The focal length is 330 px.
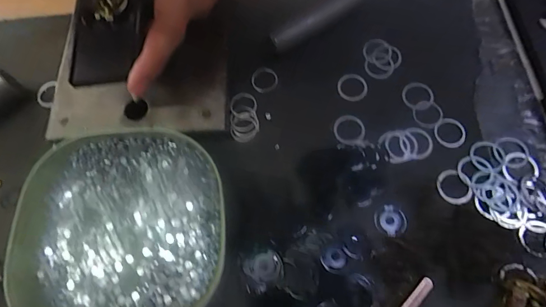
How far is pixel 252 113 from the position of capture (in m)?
0.282

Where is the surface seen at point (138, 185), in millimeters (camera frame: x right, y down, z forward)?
(-108, 26, 261)

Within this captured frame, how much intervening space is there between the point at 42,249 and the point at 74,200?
0.040 metres

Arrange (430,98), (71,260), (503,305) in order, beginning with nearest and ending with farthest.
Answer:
(503,305)
(71,260)
(430,98)

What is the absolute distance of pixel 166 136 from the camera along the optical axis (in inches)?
10.05

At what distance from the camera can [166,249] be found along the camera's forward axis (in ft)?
0.808

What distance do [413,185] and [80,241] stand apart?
259mm

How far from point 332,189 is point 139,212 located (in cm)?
15.2

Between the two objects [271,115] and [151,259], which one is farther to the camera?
[271,115]

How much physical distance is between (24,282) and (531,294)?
13.15 inches

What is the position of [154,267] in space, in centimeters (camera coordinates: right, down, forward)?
(-8.7, 8.3, 24.0)

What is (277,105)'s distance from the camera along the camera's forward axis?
0.284 m

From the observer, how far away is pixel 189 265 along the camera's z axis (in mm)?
241

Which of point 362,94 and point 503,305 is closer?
point 503,305

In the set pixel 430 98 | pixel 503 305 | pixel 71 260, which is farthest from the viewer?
pixel 430 98

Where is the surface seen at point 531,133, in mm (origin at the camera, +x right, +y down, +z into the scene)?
(203, -16, 259)

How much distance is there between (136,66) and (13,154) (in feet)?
0.538

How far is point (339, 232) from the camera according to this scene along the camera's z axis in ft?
0.799

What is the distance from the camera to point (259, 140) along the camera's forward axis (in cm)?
27.3

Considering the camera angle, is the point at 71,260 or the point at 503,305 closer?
the point at 503,305

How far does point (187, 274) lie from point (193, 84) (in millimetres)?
150

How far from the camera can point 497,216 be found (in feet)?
0.789

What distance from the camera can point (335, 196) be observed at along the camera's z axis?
257mm
